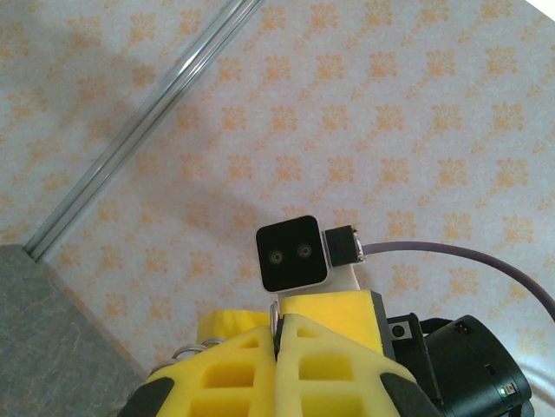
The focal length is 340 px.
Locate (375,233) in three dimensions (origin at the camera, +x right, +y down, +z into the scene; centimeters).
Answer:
(18.1, 4.2, 60.5)

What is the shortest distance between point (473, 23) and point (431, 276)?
0.441 metres

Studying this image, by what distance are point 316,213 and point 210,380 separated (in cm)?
56.4

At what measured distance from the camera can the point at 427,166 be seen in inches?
23.28

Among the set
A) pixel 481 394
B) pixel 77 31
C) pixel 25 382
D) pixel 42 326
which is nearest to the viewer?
pixel 481 394

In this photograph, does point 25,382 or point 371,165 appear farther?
point 371,165

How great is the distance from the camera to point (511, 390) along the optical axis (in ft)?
0.630

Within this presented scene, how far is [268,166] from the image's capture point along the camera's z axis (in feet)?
2.081

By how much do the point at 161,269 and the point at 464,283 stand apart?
21.78 inches

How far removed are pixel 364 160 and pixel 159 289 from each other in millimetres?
461

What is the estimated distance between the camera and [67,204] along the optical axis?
66.7 centimetres

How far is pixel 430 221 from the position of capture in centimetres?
59.1

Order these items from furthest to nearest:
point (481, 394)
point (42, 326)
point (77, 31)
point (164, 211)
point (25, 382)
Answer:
1. point (164, 211)
2. point (42, 326)
3. point (25, 382)
4. point (77, 31)
5. point (481, 394)

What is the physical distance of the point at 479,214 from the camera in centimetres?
57.8

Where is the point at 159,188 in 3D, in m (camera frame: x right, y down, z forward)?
(-0.221, -0.040, 0.666)

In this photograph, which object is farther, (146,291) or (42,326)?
(146,291)

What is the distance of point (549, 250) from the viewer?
1.842ft

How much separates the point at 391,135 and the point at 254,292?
1.235 feet

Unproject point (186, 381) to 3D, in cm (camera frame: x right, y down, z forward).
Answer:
(-1.5, 3.1, 6.0)

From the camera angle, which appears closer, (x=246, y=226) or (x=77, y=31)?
(x=77, y=31)

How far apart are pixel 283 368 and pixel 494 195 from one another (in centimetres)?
63.7

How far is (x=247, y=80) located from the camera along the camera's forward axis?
64.0cm

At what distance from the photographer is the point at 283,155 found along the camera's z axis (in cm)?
63.0
